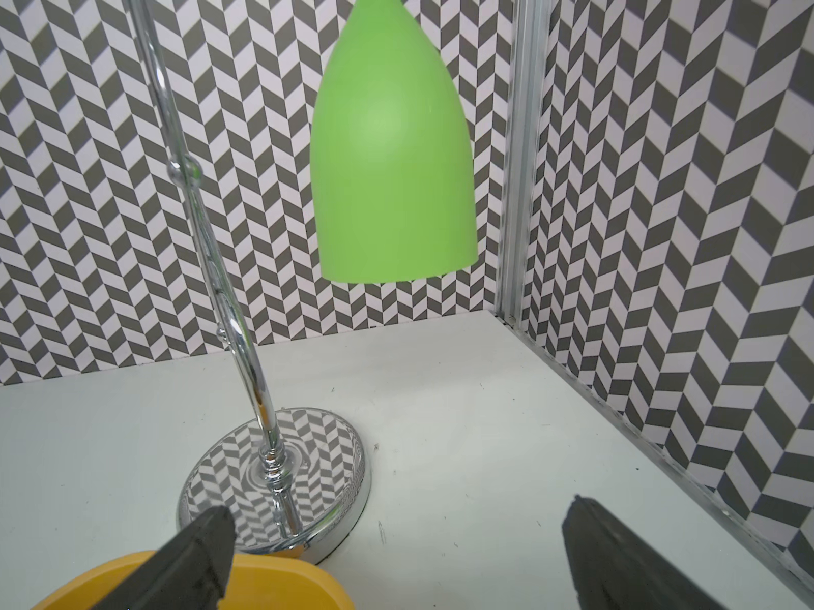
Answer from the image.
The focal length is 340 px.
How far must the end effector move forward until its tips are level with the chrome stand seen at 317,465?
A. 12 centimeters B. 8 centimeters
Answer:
A
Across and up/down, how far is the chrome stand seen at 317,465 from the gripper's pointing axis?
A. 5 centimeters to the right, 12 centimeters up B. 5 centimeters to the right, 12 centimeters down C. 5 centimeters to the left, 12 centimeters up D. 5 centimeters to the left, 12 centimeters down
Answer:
D
